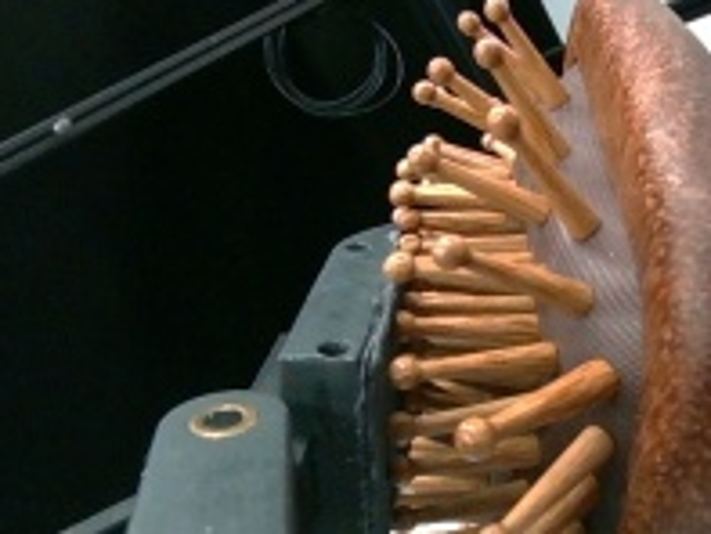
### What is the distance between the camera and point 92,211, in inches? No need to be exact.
The depth is 52 in.

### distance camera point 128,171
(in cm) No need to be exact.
That's 135 cm.

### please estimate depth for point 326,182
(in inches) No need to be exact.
The camera is 60 in from point 326,182.

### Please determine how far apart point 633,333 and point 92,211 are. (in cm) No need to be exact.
Close to 132 cm.

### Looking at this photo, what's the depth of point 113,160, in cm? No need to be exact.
I'd say 133 cm.

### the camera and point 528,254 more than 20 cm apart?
no

